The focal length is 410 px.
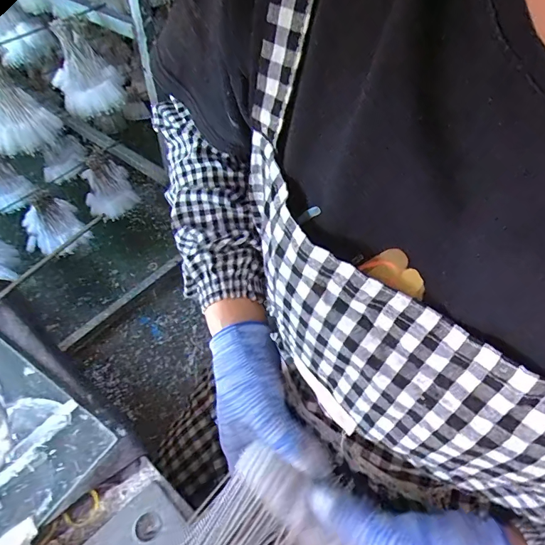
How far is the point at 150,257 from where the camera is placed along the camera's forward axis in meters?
1.450

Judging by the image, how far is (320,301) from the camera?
228 millimetres

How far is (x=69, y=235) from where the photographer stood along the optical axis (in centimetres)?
121.9

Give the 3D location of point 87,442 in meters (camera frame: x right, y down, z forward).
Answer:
(-0.163, 0.150, 0.361)

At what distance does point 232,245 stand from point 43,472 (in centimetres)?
24.9

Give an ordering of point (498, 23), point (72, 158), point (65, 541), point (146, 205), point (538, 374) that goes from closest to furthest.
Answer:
point (498, 23)
point (538, 374)
point (65, 541)
point (72, 158)
point (146, 205)

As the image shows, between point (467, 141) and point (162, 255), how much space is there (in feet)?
4.607

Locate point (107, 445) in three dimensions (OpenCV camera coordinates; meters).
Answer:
(-0.145, 0.152, 0.360)

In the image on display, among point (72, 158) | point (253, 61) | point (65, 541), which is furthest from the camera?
point (72, 158)

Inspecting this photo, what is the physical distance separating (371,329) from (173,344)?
1.076 meters

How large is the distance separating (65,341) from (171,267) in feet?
1.235

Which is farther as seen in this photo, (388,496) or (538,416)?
(388,496)

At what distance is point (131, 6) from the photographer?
838mm

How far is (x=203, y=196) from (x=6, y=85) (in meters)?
0.720

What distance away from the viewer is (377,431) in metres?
0.244

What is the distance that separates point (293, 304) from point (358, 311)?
0.045m

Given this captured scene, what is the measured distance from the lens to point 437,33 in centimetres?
16.1

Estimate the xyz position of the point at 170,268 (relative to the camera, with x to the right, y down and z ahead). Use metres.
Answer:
(-0.331, -0.013, 1.327)

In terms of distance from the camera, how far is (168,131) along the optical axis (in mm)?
394

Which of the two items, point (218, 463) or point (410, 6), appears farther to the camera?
point (218, 463)

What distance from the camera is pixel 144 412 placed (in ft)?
3.540

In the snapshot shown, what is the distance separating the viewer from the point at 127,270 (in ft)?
4.606

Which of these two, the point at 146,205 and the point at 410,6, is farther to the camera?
the point at 146,205
